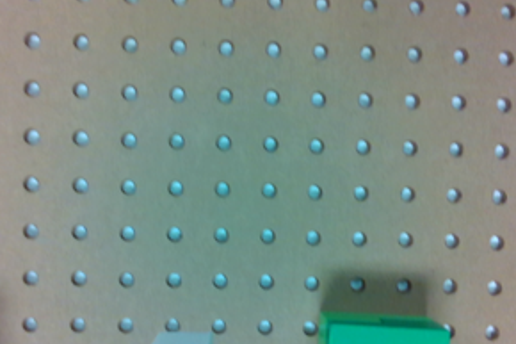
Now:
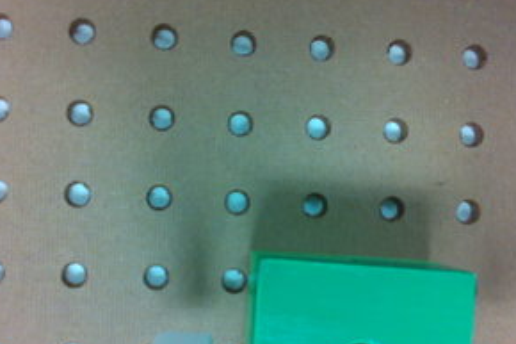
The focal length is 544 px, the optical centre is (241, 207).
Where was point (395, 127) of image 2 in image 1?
[406, 236]
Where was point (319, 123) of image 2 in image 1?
[360, 235]
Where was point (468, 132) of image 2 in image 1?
[450, 238]
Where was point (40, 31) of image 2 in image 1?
[199, 189]
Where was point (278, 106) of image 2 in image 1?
[335, 227]
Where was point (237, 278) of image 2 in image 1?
[311, 326]
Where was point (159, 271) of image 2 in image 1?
[267, 324]
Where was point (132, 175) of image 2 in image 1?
[251, 269]
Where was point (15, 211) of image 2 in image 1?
[186, 291]
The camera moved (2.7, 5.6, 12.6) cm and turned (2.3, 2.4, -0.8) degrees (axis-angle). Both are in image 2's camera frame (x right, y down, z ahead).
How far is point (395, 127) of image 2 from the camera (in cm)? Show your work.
In image 1: (406, 236)
Lens distortion: small
With the camera's turn undone = (406, 236) rotated by (-2.3, -2.4, 0.8) degrees = (381, 260)
Shift in y = 260 - 127 = 133 px
Pixels from centre = 260 - 207 = 53 px
Depth = (focal length * move down - pixels from centre * move ahead) / shift = (544 * 5.6 - 53 * 12.6) / 133 = (3046.4 - 667.8) / 133 = 2378.6 / 133 = 17.9 cm
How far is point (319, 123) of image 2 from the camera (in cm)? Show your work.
In image 1: (360, 235)
Lens distortion: small
With the camera's turn undone = (360, 235) rotated by (-2.3, -2.4, 0.8) degrees = (336, 258)
Shift in y = 258 - 123 = 135 px
Pixels from centre = 258 - 207 = 51 px
Depth = (focal length * move down - pixels from centre * move ahead) / shift = (544 * 5.6 - 51 * 12.6) / 135 = (3046.4 - 642.6) / 135 = 2403.8 / 135 = 17.8 cm
